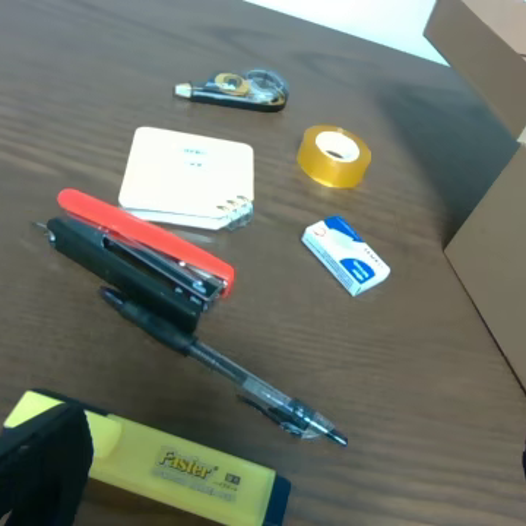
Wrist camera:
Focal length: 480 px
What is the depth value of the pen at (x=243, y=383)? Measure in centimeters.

Somewhere near 23.3 centimeters.

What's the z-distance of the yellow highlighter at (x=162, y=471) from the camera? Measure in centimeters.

Maybe 18.9 centimeters.

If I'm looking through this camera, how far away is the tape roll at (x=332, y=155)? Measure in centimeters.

The camera is 36.2 centimeters from the tape roll at (x=332, y=155).

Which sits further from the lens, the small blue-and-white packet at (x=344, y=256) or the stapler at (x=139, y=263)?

The more distant is the small blue-and-white packet.

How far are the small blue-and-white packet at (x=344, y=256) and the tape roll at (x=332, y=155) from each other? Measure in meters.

Approximately 0.101 meters.

